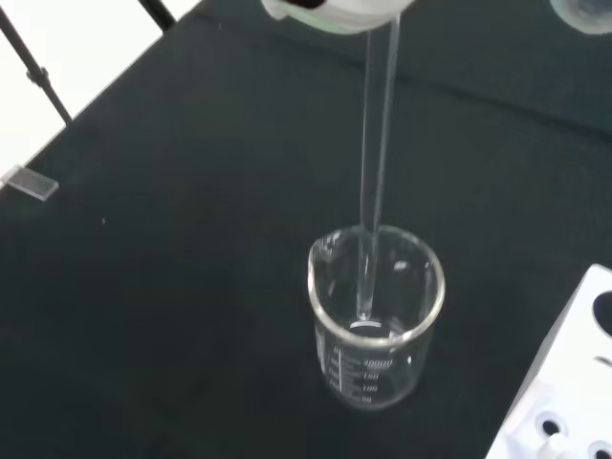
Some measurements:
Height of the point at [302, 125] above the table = 0 inches
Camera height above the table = 14 inches
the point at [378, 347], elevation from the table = 4 inches
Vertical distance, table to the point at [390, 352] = 3 inches
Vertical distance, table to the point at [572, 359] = 3 inches
